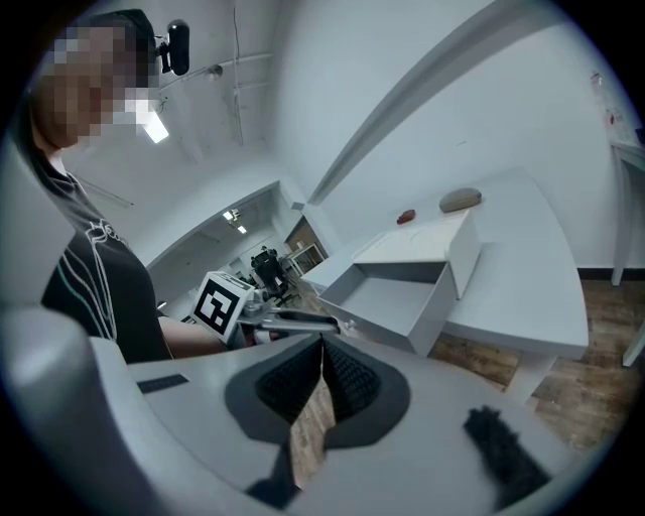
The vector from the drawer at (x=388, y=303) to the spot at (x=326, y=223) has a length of 2.5 m.
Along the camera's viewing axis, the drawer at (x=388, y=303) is 0.3 m out.
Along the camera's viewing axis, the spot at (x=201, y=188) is 2.0 m out.
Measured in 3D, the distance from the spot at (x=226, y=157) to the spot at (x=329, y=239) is 2.4 m.
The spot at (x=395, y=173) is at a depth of 1.1 m.
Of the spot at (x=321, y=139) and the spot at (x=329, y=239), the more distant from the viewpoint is the spot at (x=329, y=239).
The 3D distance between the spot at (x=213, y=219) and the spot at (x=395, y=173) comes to 2.7 m.
